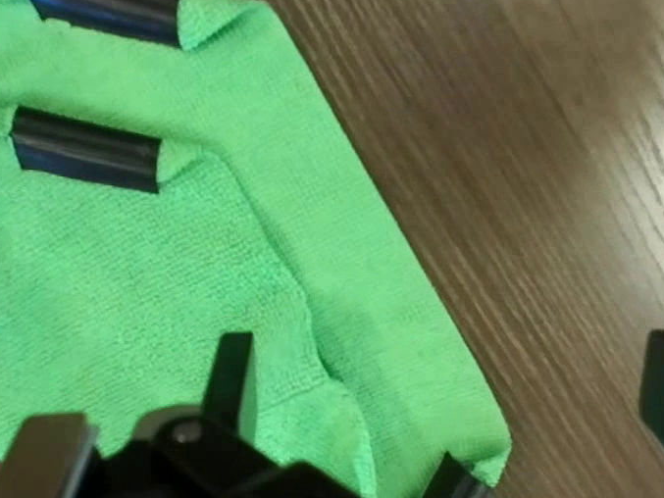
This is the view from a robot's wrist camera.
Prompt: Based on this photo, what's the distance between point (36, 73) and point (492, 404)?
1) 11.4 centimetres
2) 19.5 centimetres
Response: 2

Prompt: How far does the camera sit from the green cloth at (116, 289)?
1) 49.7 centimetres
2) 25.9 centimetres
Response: 2

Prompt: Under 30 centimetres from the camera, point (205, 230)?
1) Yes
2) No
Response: 1

